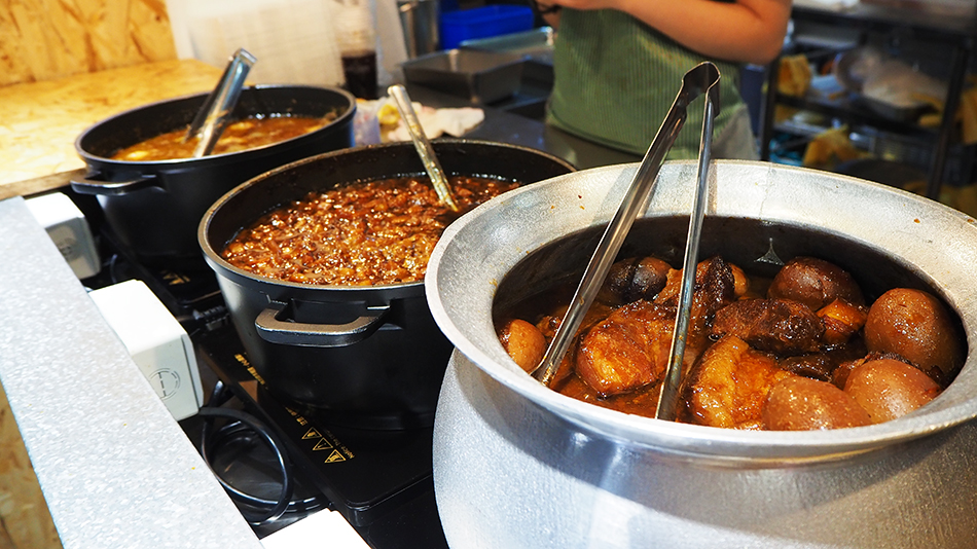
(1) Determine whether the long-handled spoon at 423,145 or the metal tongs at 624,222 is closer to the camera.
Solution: metal tongs
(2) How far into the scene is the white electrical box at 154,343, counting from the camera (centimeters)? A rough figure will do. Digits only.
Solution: 77
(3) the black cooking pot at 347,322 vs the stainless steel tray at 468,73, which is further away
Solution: stainless steel tray
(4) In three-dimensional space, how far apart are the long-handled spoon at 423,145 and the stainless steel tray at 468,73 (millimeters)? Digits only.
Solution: 734
